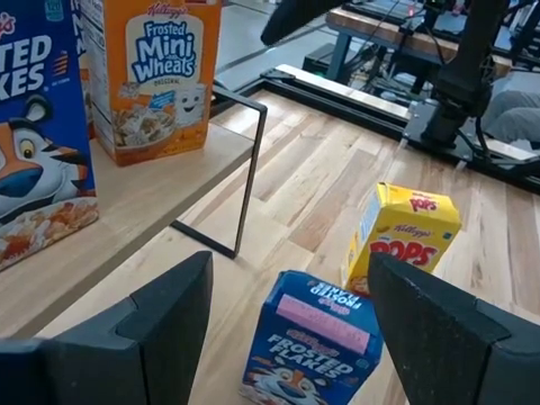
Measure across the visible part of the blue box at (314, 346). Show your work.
Real size ~ 7.5 cm
Opposite edges: (256, 330), (377, 365)
Size in the image = sqrt((377 - 256)**2 + (365 - 330)**2) = 126 px
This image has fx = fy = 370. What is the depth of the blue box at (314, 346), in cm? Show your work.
Distance from the camera = focal length * real size / size in the image = 370 * 7.5 / 126 = 22.0 cm
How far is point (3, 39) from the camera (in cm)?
12.9
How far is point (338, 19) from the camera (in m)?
1.624
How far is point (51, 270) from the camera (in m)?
0.180
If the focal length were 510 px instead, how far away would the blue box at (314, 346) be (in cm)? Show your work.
Distance from the camera = focal length * real size / size in the image = 510 * 7.5 / 126 = 30.4 cm
